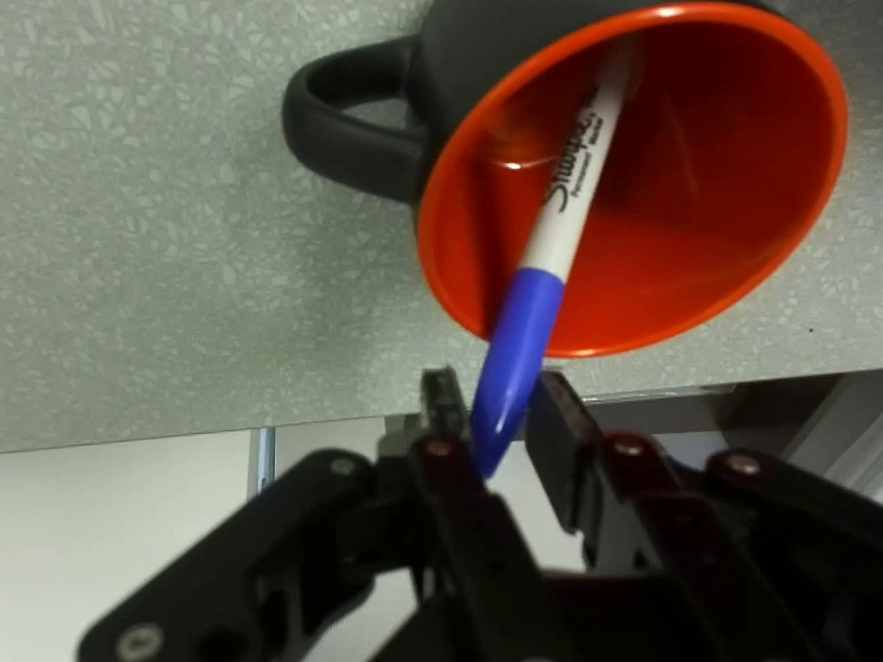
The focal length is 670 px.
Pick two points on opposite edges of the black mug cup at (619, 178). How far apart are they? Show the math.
Real span ~ 10.6 cm
Edge pixels: (330, 178), (835, 178)
Span in pixels = 835 - 330 = 505 px
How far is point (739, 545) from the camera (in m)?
0.09
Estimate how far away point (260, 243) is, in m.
0.25
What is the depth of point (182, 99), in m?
0.21
